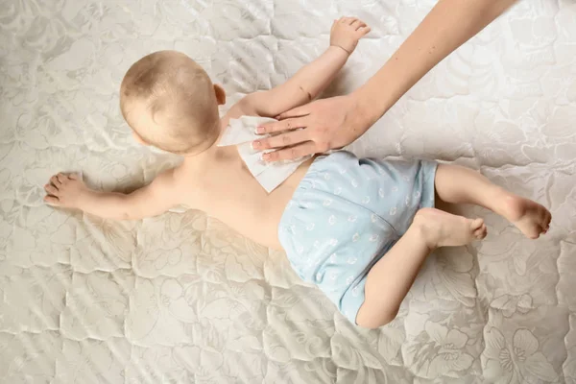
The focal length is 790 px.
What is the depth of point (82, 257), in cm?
129.2
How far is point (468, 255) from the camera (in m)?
1.21
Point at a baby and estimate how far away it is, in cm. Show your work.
Pixel: (314, 202)
Endpoints: (130, 125), (544, 232)
Size in pixels = √((544 - 130)² + (232 - 125)²) = 428 px
Physical size ≈ 61.5 cm
Distance from the camera = focal length × physical size / size in pixels = 790 × 61.5 / 428 = 113.5 cm
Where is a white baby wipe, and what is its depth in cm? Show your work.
Pixel: (253, 156)
Endpoints: (229, 121), (283, 180)
Size in pixels = √((283 - 229)² + (180 - 121)²) = 80 px
Physical size ≈ 11.9 cm
Distance from the camera = focal length × physical size / size in pixels = 790 × 11.9 / 80 = 117.5 cm
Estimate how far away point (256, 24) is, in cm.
136.0
